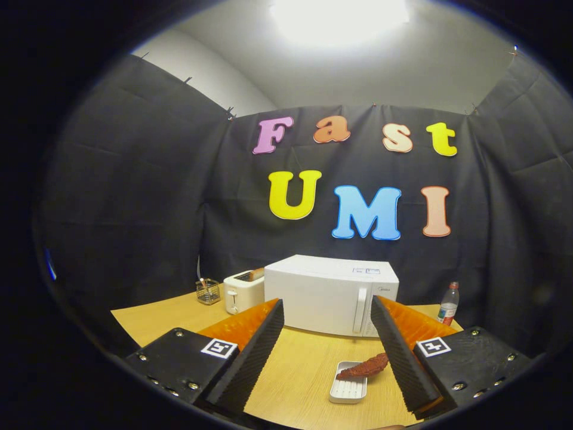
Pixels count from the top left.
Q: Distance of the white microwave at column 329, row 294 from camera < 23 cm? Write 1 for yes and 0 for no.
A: 0
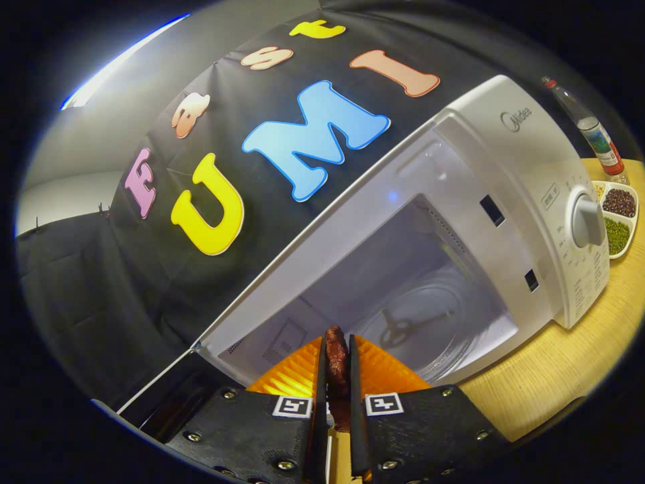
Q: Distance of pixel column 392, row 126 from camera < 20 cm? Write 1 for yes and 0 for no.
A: 0
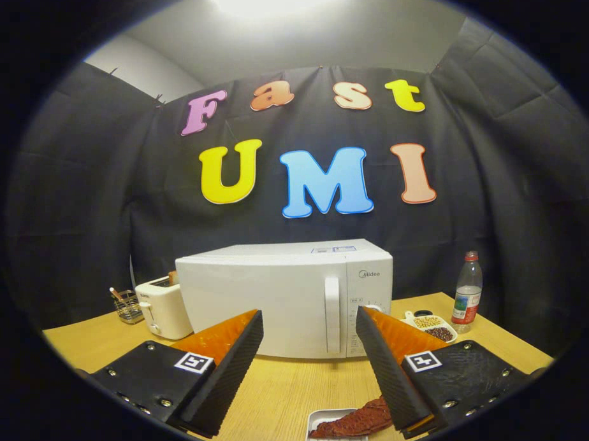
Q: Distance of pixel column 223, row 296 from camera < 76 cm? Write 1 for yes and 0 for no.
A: 1
